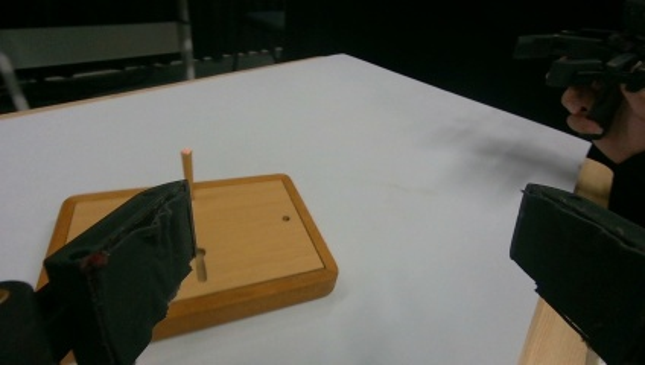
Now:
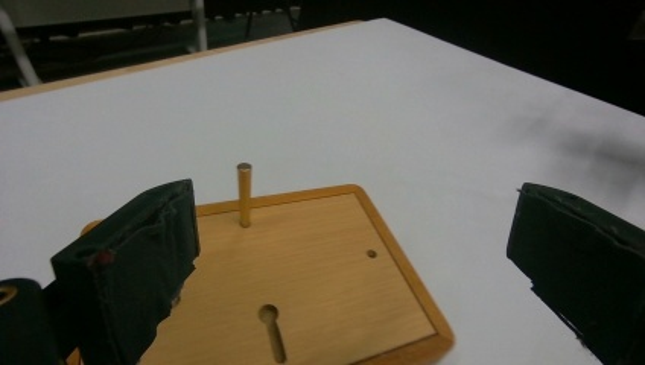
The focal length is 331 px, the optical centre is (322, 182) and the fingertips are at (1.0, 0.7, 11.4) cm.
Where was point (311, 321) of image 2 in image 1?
[229, 258]
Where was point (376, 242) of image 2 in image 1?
[291, 211]
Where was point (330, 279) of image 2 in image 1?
[250, 233]
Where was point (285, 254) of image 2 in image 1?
[218, 218]
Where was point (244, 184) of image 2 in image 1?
[186, 166]
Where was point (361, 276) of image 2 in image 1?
[274, 232]
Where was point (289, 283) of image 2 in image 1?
[218, 235]
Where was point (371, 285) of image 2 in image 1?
[281, 237]
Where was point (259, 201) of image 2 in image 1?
[204, 184]
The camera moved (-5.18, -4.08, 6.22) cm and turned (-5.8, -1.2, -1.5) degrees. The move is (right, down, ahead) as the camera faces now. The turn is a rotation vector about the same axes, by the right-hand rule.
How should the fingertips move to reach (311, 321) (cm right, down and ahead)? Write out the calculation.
In image 1: (229, 258)
Lens distortion: small
Without the rotation = (229, 258) rotated by (5.8, 1.2, 1.5) degrees = (237, 221)
Disparity in y = 221 - 321 = -100 px
Pixels from centre = 221 - 182 = 39 px
Depth = (focal length * move down - pixels from centre * move ahead) / disparity = (331 * (-4.08) - 39 * 6.22) / (-100) = (-1350.48 - 242.58) / (-100) = -1593.06 / (-100) = 15.9 cm
Right of the camera = (x - centre x) * depth / focal length = (311 - 322) * 15.9 / 331 = -0.5 cm
Down from the camera = (y - centre y) * depth / focal length = (321 - 182) * 15.9 / 331 = 6.7 cm
Offset = (right, down, depth) - fingertips = (-0.5, 6.7, 15.9) - (1.0, 0.7, 11.4) = (-1.5, 6.0, 4.5) cm
Between the fingers? no
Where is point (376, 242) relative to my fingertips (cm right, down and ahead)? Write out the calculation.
In image 1: (291, 211)
Lens distortion: small
Without the rotation = (291, 211) rotated by (5.8, 1.2, 1.5) degrees = (298, 177)
Disparity in x = 298 - 376 = -78 px
Pixels from centre = 298 - 322 = -24 px
Depth = (focal length * move right - pixels from centre * move ahead) / disparity = (331 * (-5.18) - (-24) * 6.22) / (-78) = (-1714.58 - (-149.28)) / (-78) = -1565.3 / (-78) = 20.1 cm
Right of the camera = (x - centre x) * depth / focal length = (376 - 322) * 20.1 / 331 = 3.3 cm
Down from the camera = (y - centre y) * depth / focal length = (242 - 182) * 20.1 / 331 = 3.6 cm
Offset = (right, down, depth) - fingertips = (3.3, 3.6, 20.1) - (1.0, 0.7, 11.4) = (2.3, 2.9, 8.7) cm
Between the fingers? no
